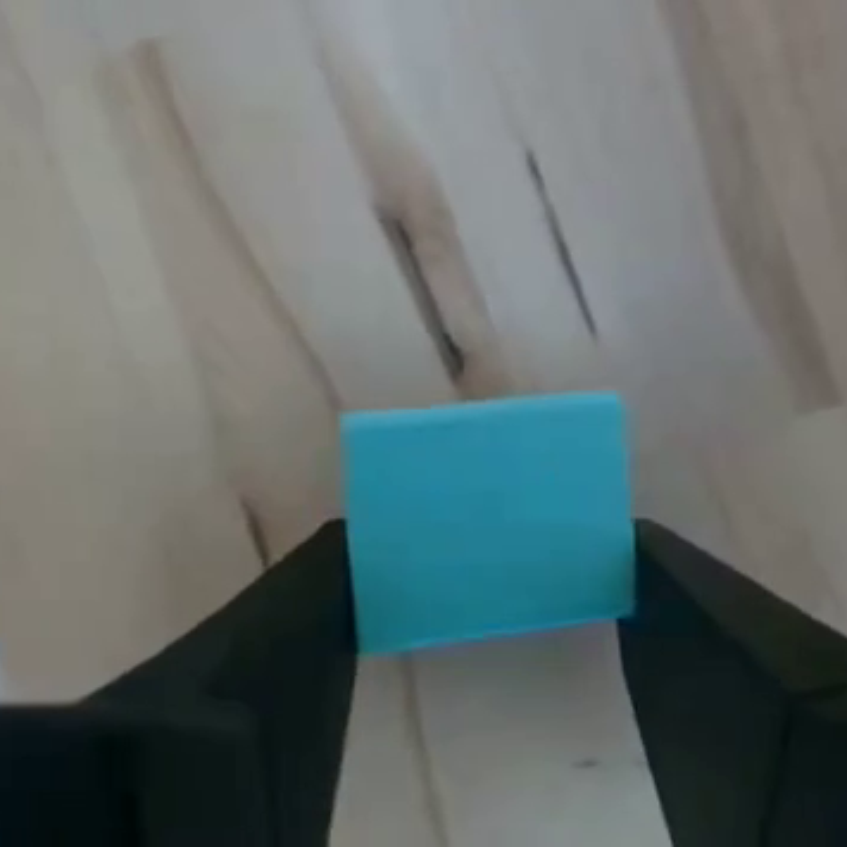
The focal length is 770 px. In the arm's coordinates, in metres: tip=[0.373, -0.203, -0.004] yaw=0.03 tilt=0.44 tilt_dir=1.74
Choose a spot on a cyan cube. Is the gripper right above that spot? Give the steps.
Cyan cube: pixel (486, 519)
Spot straight below the gripper: (471, 553)
Gap right in the image ≈ 0.001 m
Gap up in the image ≈ 0.005 m
Image right, in the arm's axes = (cos(yaw), sin(yaw)) = (cos(0.03), sin(0.03)) = (1.000, 0.030)
Image up, in the arm's axes = (-sin(yaw), cos(yaw)) = (-0.030, 1.000)
Move = gap right × image right + gap up × image up = 0.001 × (1.000, 0.030) + 0.005 × (-0.030, 1.000) = (0.001, 0.005) m
Target = tip + move = (0.373, -0.203) + (0.001, 0.005) = (0.374, -0.198) m
Distance to move = √(0.001² + 0.005²) = 0.005 m
Lined up (within 0.02 m)? 0.005 < 0.02, so yes
